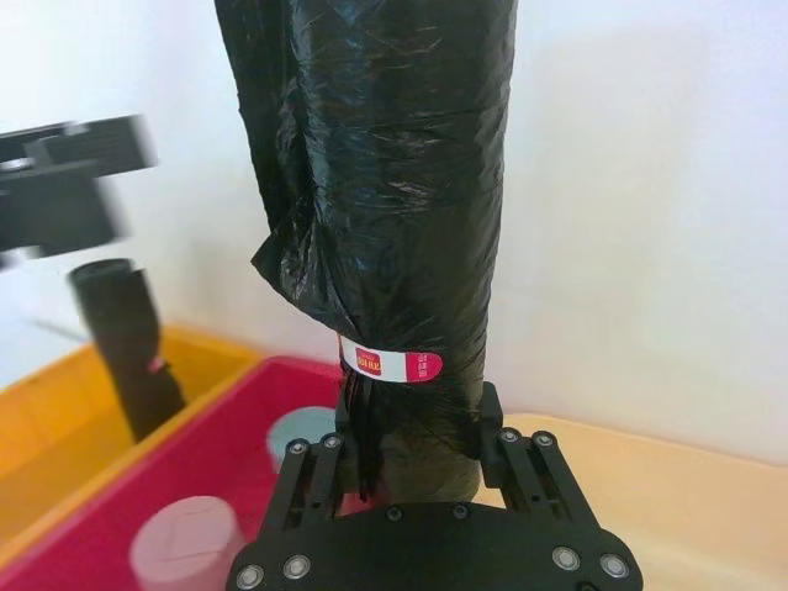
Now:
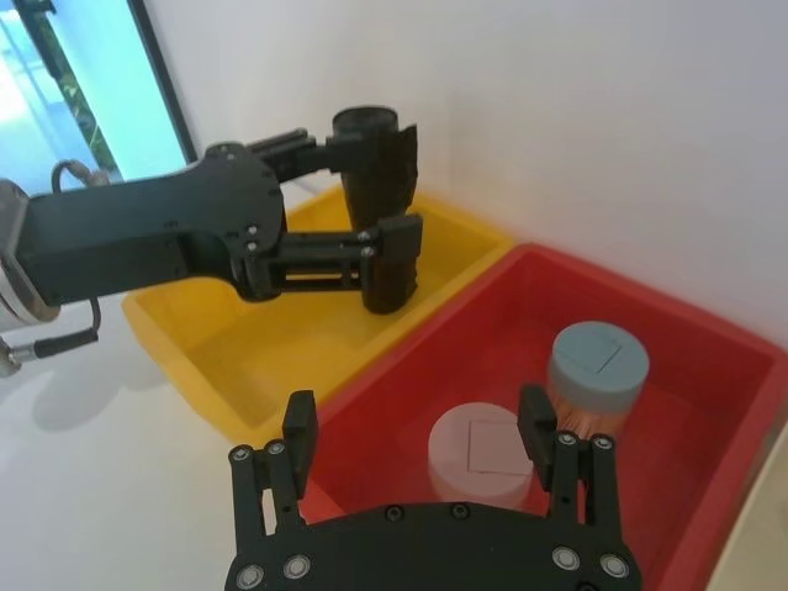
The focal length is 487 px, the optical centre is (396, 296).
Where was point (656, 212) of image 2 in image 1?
hidden
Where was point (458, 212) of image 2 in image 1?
[218, 337]
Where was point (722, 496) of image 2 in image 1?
hidden
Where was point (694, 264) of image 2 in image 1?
hidden
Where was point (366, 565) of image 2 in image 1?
on the gripper
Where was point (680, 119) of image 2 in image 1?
hidden
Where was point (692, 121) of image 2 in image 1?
hidden
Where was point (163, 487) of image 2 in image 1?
out of view
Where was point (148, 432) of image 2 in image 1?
out of view
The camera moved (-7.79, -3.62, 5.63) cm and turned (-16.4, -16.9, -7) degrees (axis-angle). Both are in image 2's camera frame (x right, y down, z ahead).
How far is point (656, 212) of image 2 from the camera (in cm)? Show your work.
In image 1: hidden, so can't triangulate
Depth ≈ 31.2 cm
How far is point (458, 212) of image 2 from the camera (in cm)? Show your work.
In image 1: (218, 337)
Lens distortion: small
With the camera's turn undone = (218, 337) rotated by (16.4, 16.9, 7) degrees = (372, 184)
Disparity in x = 372 - 458 = -86 px
Pixels from centre = 372 - 396 = -24 px
Depth = (focal length · move right - pixels from centre · move ahead) / disparity = (487 · (-7.79) - (-24) · 5.63) / (-86) = (-3793.73 - (-135.12)) / (-86) = -3658.61 / (-86) = 42.5 cm
